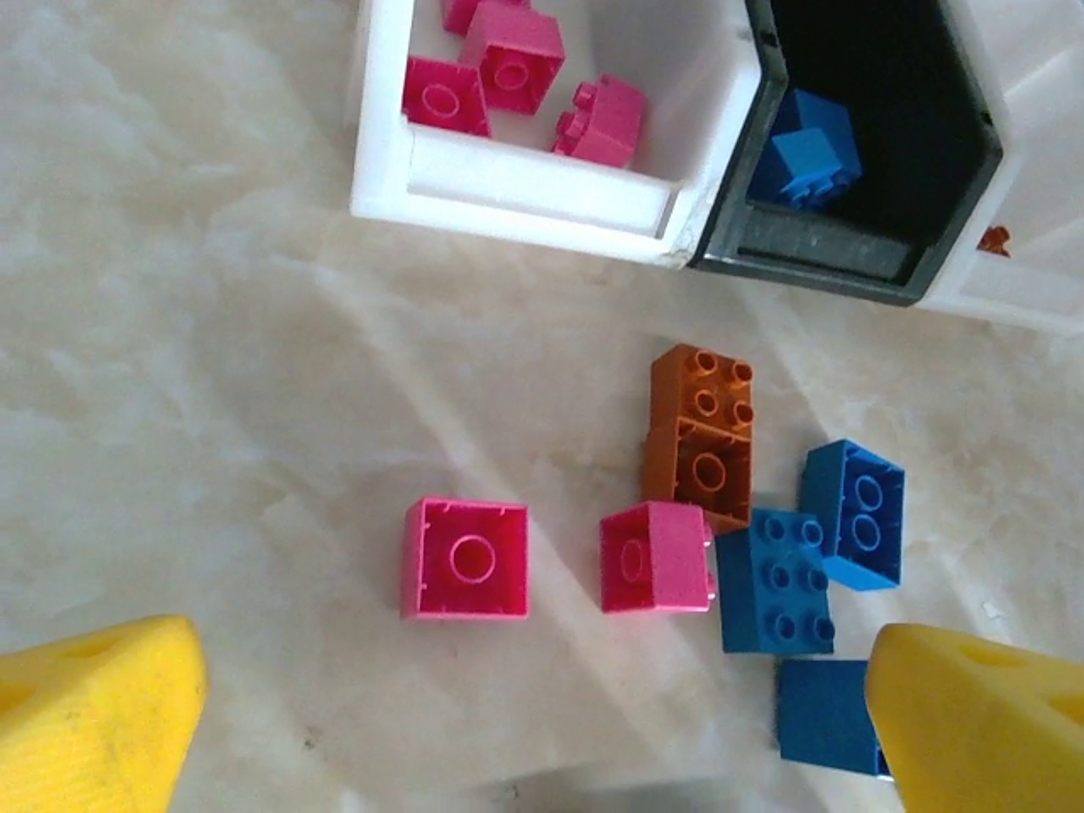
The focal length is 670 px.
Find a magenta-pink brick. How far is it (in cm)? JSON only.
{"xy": [600, 134], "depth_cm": 24.0}
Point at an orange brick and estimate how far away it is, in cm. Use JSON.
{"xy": [698, 464], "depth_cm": 23.0}
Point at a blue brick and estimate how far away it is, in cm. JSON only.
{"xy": [773, 583], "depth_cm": 21.7}
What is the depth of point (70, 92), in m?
0.20
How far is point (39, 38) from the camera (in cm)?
20.6
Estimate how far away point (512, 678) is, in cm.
19.8
